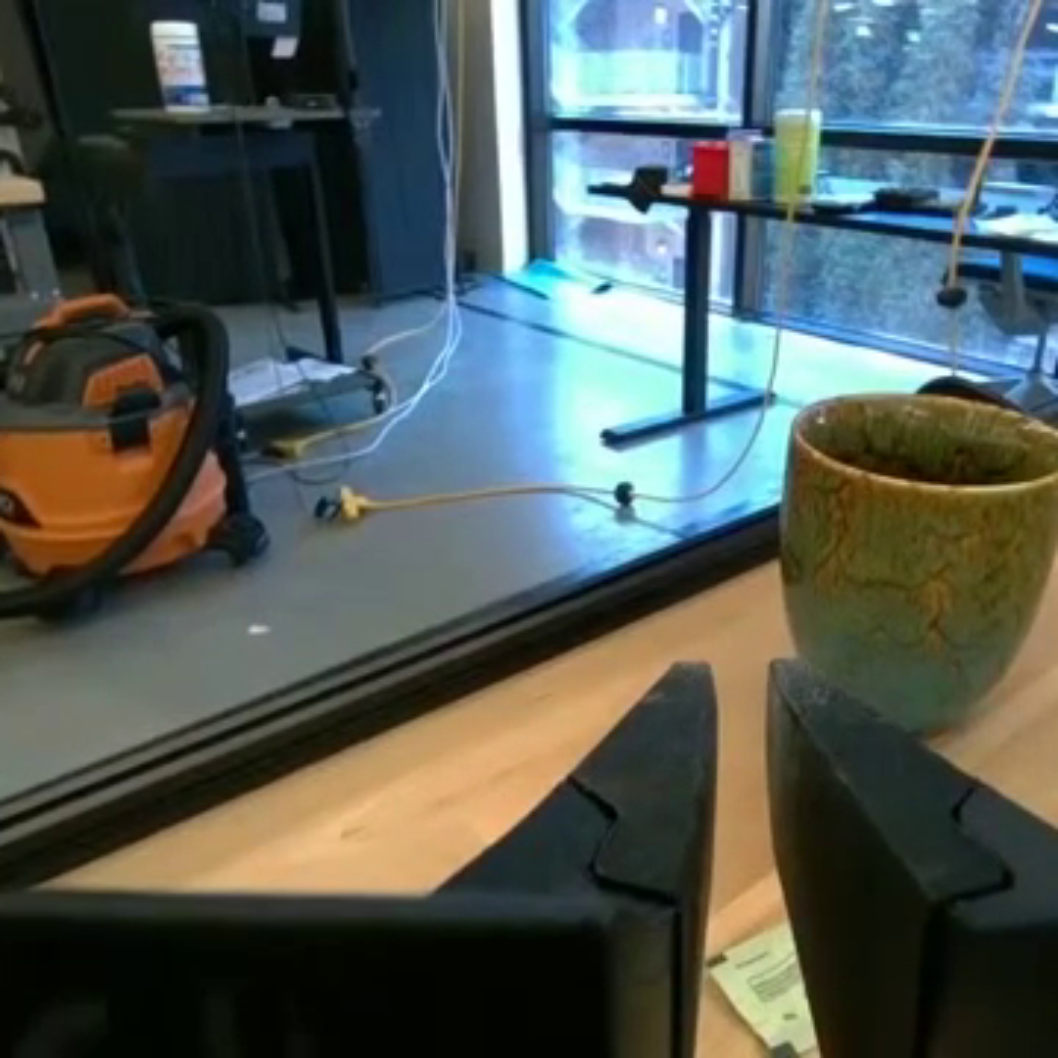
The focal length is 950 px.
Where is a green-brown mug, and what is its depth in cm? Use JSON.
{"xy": [921, 456], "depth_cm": 38.7}
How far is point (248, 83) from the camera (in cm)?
302.8
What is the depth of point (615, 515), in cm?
278.7
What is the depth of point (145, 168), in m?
2.907
